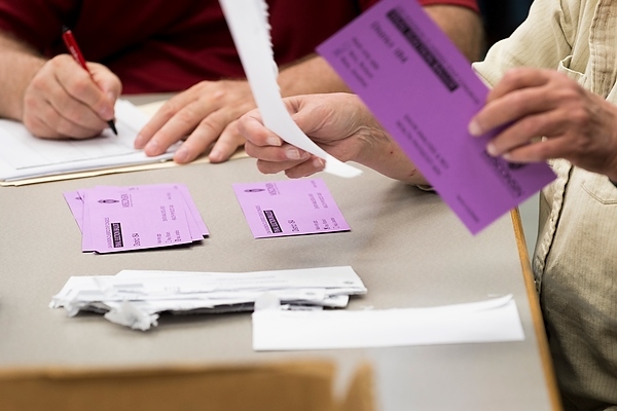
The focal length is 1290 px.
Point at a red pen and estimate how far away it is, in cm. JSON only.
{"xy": [79, 60], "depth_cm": 150.3}
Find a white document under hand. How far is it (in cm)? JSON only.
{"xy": [387, 326], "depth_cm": 105.5}
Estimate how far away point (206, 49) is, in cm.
176.0
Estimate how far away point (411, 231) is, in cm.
122.0
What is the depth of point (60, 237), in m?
1.232
